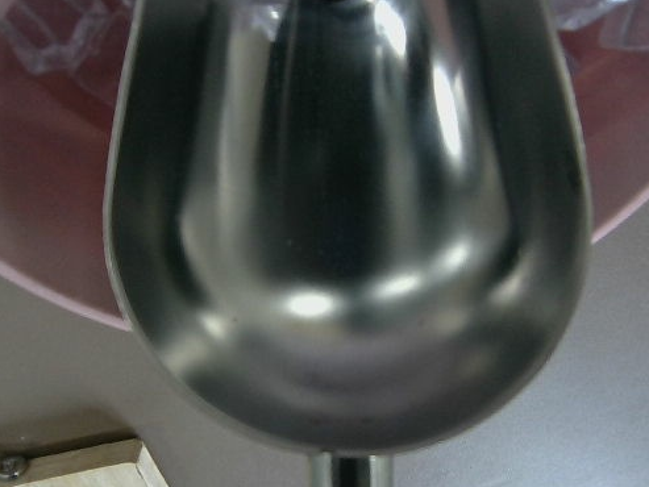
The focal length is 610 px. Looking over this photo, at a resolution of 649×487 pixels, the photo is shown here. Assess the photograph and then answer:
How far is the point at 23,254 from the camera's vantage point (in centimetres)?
13.6

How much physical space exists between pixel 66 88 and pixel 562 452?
306 mm

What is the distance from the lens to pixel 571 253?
0.439 ft

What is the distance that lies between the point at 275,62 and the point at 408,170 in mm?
38

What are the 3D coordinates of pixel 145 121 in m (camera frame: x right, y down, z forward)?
(-0.038, -0.026, 0.128)

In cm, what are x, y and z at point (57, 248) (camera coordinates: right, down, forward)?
(-6.5, 0.1, 14.4)

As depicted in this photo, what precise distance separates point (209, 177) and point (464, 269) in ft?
0.194

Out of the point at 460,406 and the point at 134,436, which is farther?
the point at 134,436

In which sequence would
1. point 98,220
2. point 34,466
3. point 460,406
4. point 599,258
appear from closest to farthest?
1. point 460,406
2. point 98,220
3. point 599,258
4. point 34,466

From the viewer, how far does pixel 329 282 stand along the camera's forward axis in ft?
0.426

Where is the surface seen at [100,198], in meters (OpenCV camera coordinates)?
(-0.061, -0.012, 0.163)

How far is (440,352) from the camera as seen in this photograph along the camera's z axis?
127mm

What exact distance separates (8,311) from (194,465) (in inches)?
4.98

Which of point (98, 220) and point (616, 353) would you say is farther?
point (616, 353)

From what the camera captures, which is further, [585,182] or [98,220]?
[98,220]

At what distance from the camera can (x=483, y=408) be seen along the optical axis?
0.124 meters

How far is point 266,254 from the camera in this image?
131mm

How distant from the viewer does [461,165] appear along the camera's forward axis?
0.455 feet

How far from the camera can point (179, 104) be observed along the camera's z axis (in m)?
0.132

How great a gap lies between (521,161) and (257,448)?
23.2 centimetres

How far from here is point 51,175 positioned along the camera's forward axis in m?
0.157

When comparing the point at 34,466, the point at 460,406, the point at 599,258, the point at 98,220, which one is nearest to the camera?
the point at 460,406
